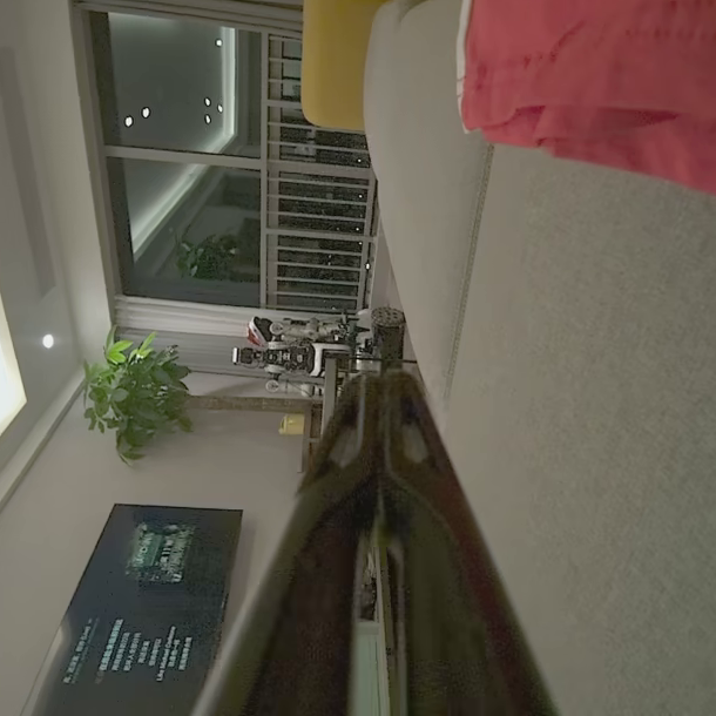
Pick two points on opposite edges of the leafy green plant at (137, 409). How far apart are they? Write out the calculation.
Real size ≈ 76.4 cm
Opposite edges: (135, 345), (140, 457)
Size in pixels = √((140 − 135)² + (457 − 345)²) = 112 px
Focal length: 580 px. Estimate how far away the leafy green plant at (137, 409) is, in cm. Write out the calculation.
Distance = focal length × real size / size in pixels = 580 × 76.4 / 112 = 395.6 cm
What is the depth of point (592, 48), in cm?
11.8
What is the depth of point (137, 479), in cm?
360.9
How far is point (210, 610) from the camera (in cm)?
280.4
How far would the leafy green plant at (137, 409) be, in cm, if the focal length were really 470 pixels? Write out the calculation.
Distance = focal length × real size / size in pixels = 470 × 76.4 / 112 = 320.6 cm
